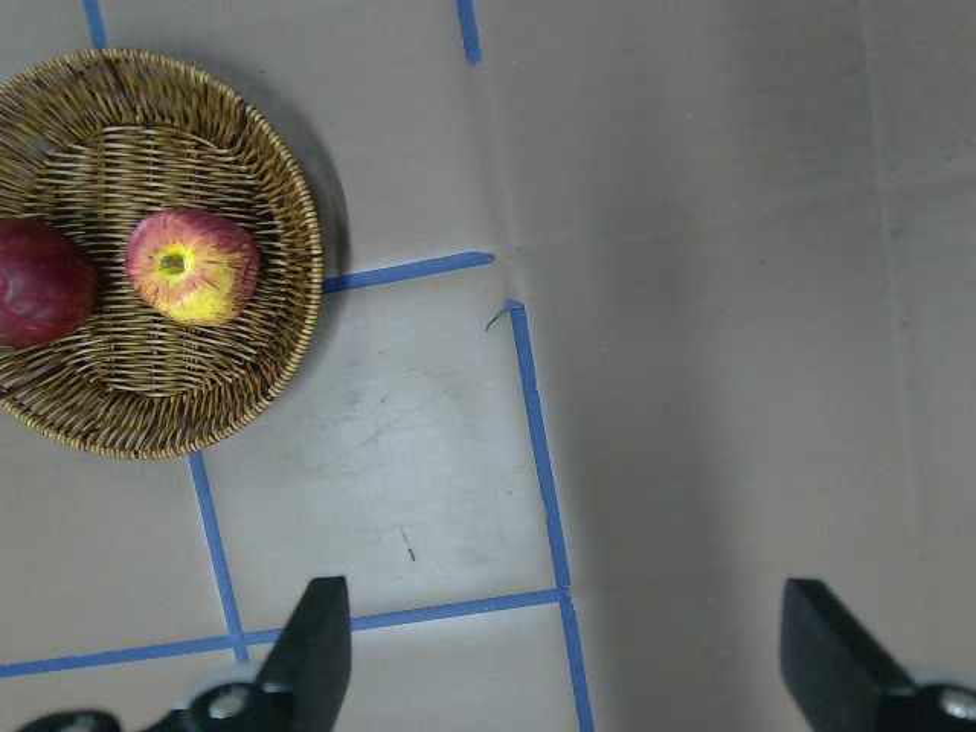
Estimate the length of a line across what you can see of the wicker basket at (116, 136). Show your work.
Real size ≈ 23.9 cm
Edge pixels: (161, 57), (161, 456)
Size in the image = 456 - 57 = 399 px
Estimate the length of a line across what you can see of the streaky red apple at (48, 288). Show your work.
Real size ≈ 7.0 cm
Edge pixels: (48, 226), (48, 342)
Size in the image = 342 - 226 = 116 px
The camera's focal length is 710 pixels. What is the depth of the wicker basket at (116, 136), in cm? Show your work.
Distance from the camera = focal length · real size / size in the image = 710 · 23.9 / 399 = 42.5 cm
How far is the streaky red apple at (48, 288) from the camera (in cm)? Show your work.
Distance from the camera = focal length · real size / size in the image = 710 · 7.0 / 116 = 42.8 cm
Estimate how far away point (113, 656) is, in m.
0.507
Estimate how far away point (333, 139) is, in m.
0.451
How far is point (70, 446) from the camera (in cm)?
44.3
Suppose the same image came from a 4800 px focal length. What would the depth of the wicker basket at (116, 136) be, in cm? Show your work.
Distance from the camera = focal length · real size / size in the image = 4800 · 23.9 / 399 = 287.5 cm
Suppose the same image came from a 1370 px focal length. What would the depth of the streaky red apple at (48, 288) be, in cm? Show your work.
Distance from the camera = focal length · real size / size in the image = 1370 · 7.0 / 116 = 82.7 cm
